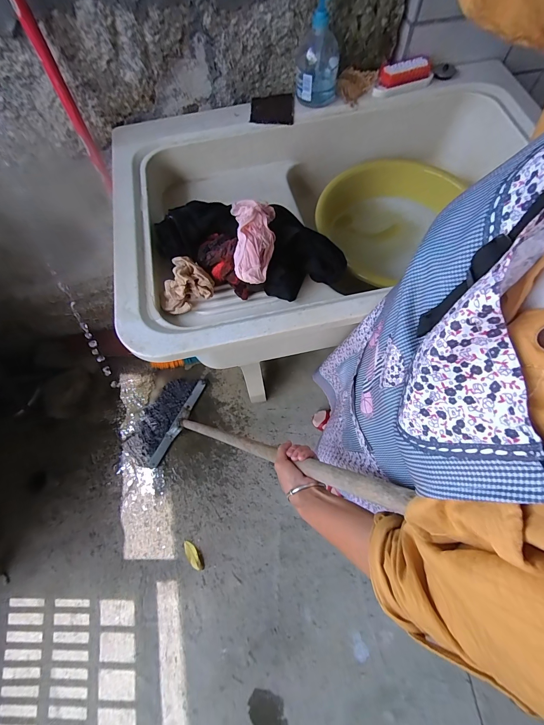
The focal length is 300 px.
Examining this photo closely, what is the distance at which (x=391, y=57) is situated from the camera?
66.9cm

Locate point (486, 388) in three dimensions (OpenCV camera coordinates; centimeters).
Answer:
(10.2, 1.2, 14.3)

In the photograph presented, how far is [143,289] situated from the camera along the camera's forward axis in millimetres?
521

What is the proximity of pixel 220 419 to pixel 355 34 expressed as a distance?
3.816 ft

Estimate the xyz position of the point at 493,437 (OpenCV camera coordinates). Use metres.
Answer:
(0.102, 0.034, 0.138)

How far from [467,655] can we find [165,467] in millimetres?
1106

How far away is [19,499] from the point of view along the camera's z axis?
1.140 metres

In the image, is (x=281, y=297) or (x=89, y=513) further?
(x=89, y=513)

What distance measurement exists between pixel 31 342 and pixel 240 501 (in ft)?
3.424

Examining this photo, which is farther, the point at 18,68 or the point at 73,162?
the point at 73,162

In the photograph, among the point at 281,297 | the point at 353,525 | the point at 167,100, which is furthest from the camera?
the point at 167,100

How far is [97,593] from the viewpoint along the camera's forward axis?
3.415 ft

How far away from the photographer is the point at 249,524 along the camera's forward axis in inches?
42.81

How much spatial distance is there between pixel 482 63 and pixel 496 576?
39.11 inches

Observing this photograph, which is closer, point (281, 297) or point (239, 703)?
point (281, 297)

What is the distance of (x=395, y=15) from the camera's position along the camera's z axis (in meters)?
0.614

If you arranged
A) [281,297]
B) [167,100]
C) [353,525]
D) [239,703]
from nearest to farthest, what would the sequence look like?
[353,525], [281,297], [167,100], [239,703]

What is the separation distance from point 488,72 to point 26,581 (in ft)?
6.501

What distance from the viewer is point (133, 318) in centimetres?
48.7

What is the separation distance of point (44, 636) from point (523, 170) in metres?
1.596

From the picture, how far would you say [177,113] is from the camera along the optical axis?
0.677 meters

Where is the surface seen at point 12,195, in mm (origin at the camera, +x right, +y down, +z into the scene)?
(-639, -411, 742)

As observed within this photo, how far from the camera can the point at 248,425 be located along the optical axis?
3.974ft
